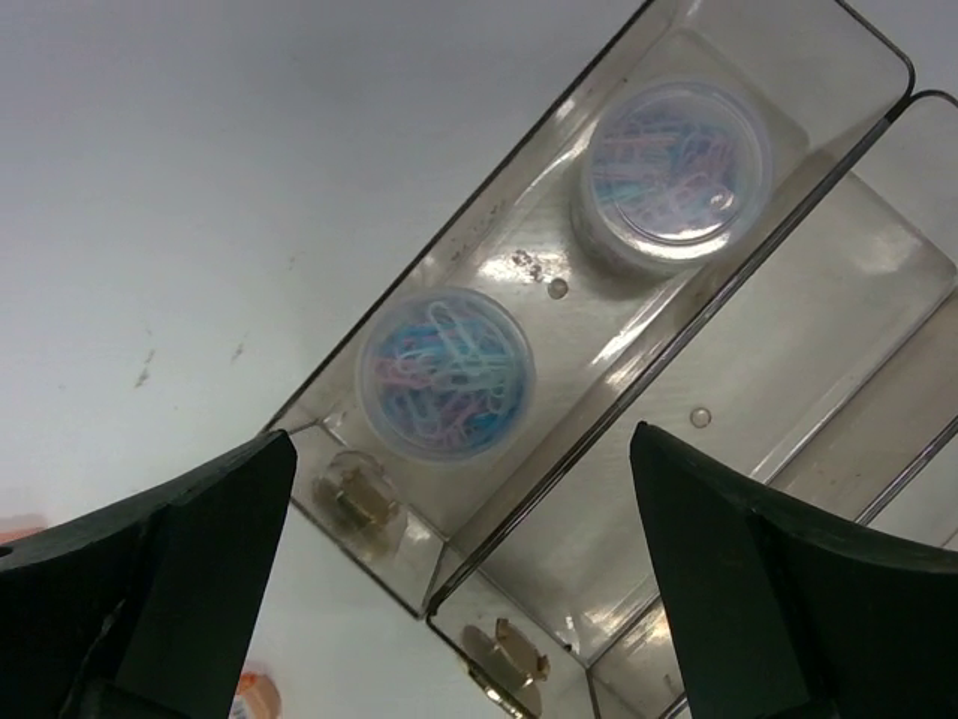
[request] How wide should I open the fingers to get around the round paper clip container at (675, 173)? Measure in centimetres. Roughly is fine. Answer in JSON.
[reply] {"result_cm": 6}
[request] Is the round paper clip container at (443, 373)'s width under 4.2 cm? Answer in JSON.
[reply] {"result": false}
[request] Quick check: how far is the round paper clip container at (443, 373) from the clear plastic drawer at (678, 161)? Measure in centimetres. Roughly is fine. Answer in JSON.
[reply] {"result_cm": 10}
